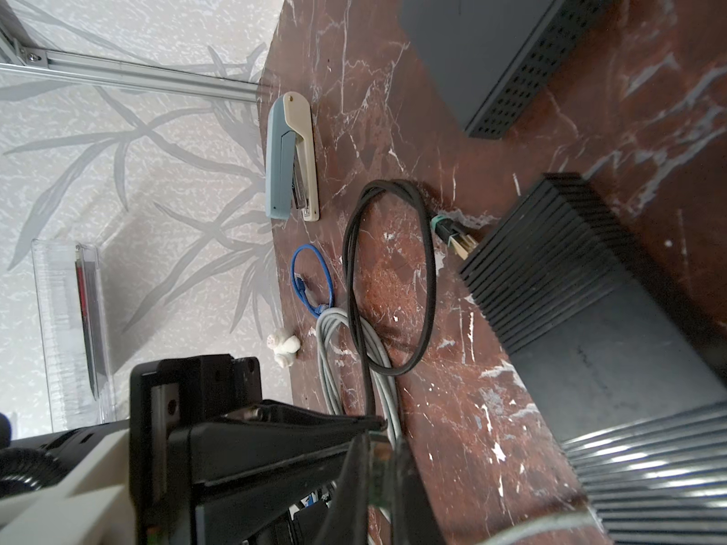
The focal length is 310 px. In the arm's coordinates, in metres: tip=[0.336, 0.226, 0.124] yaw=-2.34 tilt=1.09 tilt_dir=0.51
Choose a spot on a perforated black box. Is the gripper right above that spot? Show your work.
Perforated black box: at (491, 50)
Where the gripper would land: (545, 374)
Error right in the image ≈ -0.040 m
Error up in the image ≈ 0.134 m
Image right, in the arm's axes = (cos(yaw), sin(yaw)) = (cos(-2.34), sin(-2.34)) = (-0.696, -0.718)
Image up, in the arm's axes = (-sin(yaw), cos(yaw)) = (0.718, -0.696)
Move = error right × image right + error up × image up = -0.040 × (-0.696, -0.718) + 0.134 × (0.718, -0.696) = (0.124, -0.065) m
New position = tip + move = (0.336, 0.226) + (0.124, -0.065) = (0.460, 0.161) m
Distance to move = √(0.124² + (-0.065)²) = 0.140 m
Lined up (within 0.02 m)? 0.140 ≥ 0.02, so no
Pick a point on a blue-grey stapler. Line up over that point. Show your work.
Blue-grey stapler: at (291, 178)
Where the gripper would land: (545, 374)
Error right in the image ≈ -0.349 m
Error up in the image ≈ 0.100 m
Image right, in the arm's axes = (cos(yaw), sin(yaw)) = (cos(-2.34), sin(-2.34)) = (-0.696, -0.718)
Image up, in the arm's axes = (-sin(yaw), cos(yaw)) = (0.718, -0.696)
Move = error right × image right + error up × image up = -0.349 × (-0.696, -0.718) + 0.100 × (0.718, -0.696) = (0.315, 0.181) m
New position = tip + move = (0.336, 0.226) + (0.315, 0.181) = (0.651, 0.407) m
Distance to move = √(0.315² + 0.181²) = 0.363 m
Lined up already (within 0.02 m)? 0.363 ≥ 0.02, so no
